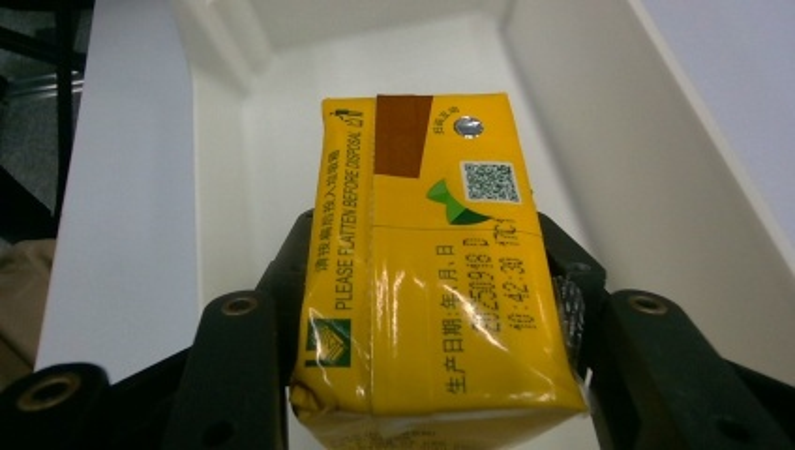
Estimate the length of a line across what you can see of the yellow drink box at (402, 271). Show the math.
True span: about 4.4 cm
Edges: (308, 271), (548, 271)
Apparent span = 548 - 308 = 240 px
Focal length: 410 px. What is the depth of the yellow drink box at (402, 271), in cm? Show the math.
Distance = focal length * true span / apparent span = 410 * 4.4 / 240 = 7.5 cm
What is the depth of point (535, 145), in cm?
22.9
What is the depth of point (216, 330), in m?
0.064
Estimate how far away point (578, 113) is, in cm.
20.7
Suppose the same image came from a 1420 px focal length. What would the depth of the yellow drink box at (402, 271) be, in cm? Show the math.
Distance = focal length * true span / apparent span = 1420 * 4.4 / 240 = 26.0 cm
